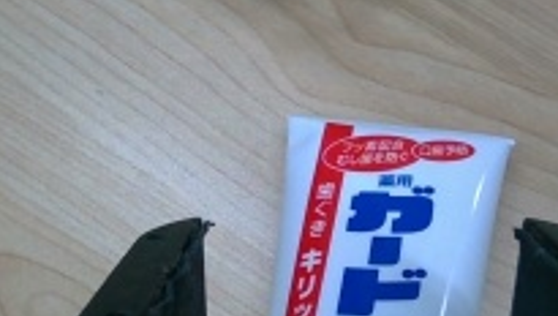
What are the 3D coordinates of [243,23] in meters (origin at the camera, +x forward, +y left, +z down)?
(0.196, 0.011, -0.042)

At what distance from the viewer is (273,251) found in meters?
0.16

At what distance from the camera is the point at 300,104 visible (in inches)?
7.07

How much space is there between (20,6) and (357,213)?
141 mm

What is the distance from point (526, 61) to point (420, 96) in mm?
34

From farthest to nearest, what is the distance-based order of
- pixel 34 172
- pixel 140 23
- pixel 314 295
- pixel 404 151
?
pixel 140 23
pixel 34 172
pixel 404 151
pixel 314 295

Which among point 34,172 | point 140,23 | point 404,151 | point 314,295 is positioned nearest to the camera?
point 314,295

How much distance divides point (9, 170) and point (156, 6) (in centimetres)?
7.0

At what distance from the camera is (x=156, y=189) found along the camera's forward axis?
6.79 inches

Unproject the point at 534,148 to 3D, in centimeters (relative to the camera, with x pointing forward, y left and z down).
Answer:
(16.5, -7.2, -0.3)

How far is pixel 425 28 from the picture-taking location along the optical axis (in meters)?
0.19

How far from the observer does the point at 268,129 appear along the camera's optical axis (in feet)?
0.58

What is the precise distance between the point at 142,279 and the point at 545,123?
0.13 m

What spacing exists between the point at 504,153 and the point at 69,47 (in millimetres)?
139

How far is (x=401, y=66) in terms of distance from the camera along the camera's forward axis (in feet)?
0.60

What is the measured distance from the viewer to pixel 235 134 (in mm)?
178

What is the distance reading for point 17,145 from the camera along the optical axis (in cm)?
18.4

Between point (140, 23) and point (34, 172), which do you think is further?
point (140, 23)

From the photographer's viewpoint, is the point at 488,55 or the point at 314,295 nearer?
the point at 314,295

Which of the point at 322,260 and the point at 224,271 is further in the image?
the point at 224,271

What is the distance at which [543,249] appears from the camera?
3.50 inches

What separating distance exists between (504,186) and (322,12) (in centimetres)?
8.0

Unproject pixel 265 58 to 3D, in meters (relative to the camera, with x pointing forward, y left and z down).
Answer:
(0.189, 0.004, -0.030)
